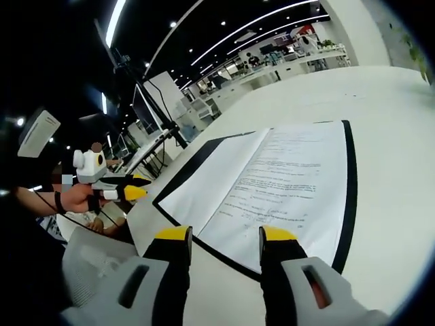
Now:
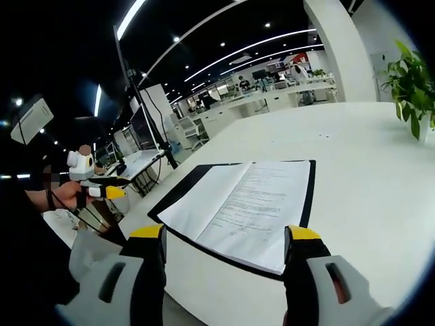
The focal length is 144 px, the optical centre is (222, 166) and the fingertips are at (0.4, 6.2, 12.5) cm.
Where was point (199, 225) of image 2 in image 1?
[203, 214]
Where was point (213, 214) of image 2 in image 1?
[221, 198]
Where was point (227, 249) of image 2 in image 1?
[238, 252]
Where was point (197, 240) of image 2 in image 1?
[199, 236]
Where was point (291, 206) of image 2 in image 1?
[331, 180]
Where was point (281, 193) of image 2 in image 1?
[314, 164]
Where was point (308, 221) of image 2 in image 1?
[356, 199]
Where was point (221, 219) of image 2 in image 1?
[232, 205]
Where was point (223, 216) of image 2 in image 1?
[235, 201]
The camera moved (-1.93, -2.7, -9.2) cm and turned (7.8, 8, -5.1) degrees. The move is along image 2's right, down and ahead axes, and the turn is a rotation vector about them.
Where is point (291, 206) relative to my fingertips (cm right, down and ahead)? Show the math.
Same point in image 1: (331, 180)
Lens distortion: too large to triangulate
Estimated depth: about 25.3 cm
Right of the camera: about 13.6 cm
Down from the camera: about 7.9 cm
From the fingertips = (right, down, depth) - fingertips = (13.6, 7.9, 25.3) - (0.4, 6.2, 12.5) = (13.2, 1.7, 12.8) cm
Is that point where the fingertips would close? no
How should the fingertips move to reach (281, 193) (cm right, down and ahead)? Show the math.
Same point in image 1: (314, 164)
Lens distortion: too large to triangulate
Estimated depth: about 29.6 cm
Right of the camera: about 13.1 cm
Down from the camera: about 6.2 cm
From the fingertips = (right, down, depth) - fingertips = (13.1, 6.2, 29.6) - (0.4, 6.2, 12.5) = (12.7, 0.0, 17.1) cm
Is that point where the fingertips would close? no
